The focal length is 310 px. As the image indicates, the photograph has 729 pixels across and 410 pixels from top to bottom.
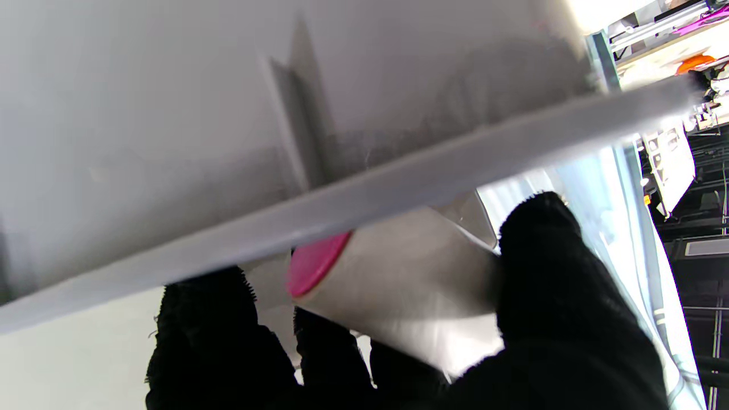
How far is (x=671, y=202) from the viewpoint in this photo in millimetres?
2681

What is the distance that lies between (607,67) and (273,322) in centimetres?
102.9

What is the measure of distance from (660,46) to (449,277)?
1.747 meters

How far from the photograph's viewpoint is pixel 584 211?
77.2 centimetres

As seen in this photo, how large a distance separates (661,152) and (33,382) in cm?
401.5

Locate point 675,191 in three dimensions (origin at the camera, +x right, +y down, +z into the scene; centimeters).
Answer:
(291.3, -17.5, 277.4)

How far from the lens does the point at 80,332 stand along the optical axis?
0.214 metres

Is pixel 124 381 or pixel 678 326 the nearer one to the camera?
pixel 124 381

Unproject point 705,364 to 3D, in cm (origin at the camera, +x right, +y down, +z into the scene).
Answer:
(264.8, 115.8, 227.4)

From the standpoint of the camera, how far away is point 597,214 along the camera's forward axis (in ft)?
2.696

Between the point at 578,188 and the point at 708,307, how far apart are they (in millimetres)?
3561

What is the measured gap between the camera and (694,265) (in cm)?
340.9

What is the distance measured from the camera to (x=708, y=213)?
400.2 centimetres

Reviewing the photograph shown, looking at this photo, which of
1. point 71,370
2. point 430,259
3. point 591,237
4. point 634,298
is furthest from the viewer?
point 634,298

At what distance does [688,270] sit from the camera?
11.052ft

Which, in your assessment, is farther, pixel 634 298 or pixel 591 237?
pixel 634 298

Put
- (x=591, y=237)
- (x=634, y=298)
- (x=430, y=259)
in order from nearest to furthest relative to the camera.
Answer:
(x=430, y=259)
(x=591, y=237)
(x=634, y=298)

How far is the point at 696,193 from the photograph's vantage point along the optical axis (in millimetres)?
4137

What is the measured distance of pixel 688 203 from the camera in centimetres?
415.6

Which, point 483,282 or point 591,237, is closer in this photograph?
point 483,282

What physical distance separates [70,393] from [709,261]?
5.268 meters

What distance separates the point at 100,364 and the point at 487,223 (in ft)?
1.493

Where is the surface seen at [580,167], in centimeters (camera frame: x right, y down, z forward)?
(59.2, -11.2, 81.1)
